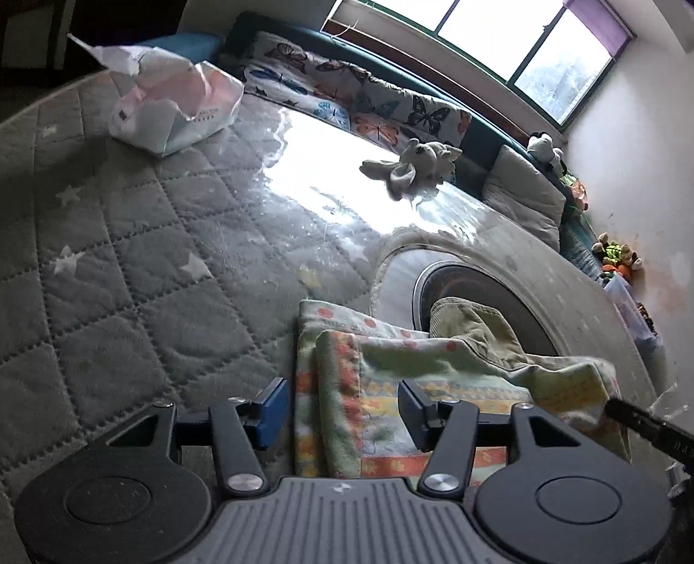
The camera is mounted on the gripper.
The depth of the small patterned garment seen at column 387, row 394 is 18.2 centimeters.
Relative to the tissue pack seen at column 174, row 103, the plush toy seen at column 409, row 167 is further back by 20.8 centimeters.
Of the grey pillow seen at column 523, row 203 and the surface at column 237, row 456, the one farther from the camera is the grey pillow seen at column 523, row 203.
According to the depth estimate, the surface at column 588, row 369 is 23.3 centimeters from the camera.
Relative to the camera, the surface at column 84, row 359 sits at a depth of 12.8 centimeters.
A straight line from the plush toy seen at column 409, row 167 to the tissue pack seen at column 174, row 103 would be 30.9 centimeters long.
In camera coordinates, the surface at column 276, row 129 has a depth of 38.9 centimeters.
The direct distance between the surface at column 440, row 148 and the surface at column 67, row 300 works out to 51.0 centimeters.
